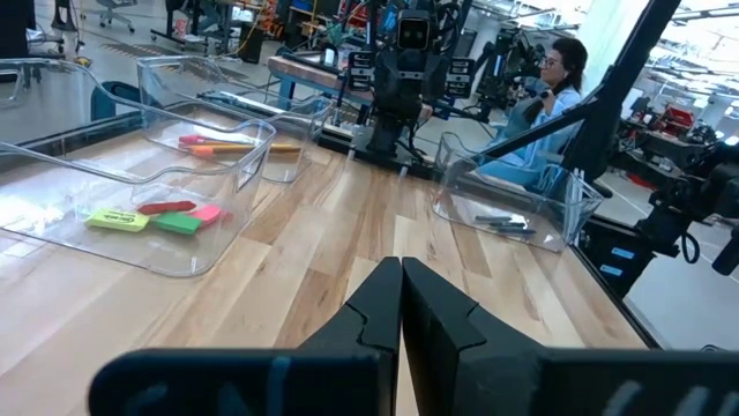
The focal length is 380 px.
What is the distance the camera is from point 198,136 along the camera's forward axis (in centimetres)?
59.9

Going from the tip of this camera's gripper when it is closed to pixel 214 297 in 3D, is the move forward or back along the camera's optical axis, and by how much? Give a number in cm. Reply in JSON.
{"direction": "forward", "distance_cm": 20.4}

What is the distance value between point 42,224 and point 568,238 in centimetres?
72.8

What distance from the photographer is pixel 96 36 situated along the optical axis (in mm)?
4477

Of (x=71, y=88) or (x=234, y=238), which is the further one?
(x=71, y=88)

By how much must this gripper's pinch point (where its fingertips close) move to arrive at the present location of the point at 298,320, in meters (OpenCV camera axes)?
(-0.073, 0.074, 0.209)

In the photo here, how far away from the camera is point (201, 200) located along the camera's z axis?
417mm

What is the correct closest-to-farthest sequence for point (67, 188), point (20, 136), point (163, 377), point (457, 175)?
point (163, 377), point (67, 188), point (20, 136), point (457, 175)

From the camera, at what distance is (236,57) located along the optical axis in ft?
14.919

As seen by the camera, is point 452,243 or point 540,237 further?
point 540,237

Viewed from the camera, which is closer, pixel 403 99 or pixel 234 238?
pixel 234 238

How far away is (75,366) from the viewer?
23.0 cm

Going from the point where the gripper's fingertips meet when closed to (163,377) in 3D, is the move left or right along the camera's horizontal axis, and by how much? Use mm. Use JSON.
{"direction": "left", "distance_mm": 30}

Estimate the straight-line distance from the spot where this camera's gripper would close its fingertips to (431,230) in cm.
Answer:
44.6

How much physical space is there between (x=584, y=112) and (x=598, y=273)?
29.2 cm

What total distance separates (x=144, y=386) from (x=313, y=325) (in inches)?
11.71

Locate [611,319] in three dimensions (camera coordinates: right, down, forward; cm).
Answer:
(30.2, 13.7, 46.9)

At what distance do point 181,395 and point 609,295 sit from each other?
0.618 meters

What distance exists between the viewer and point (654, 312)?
2510 millimetres

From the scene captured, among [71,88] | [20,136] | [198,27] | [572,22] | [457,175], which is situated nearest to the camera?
[20,136]

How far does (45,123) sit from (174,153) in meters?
0.146

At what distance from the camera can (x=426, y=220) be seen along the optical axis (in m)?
0.578

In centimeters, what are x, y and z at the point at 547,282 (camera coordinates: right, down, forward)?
(24.0, 9.7, 50.8)

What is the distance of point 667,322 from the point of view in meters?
2.428

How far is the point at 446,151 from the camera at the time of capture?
0.730 meters

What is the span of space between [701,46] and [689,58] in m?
0.119

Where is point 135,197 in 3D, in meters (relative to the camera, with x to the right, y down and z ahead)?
(-0.258, -0.016, 0.404)
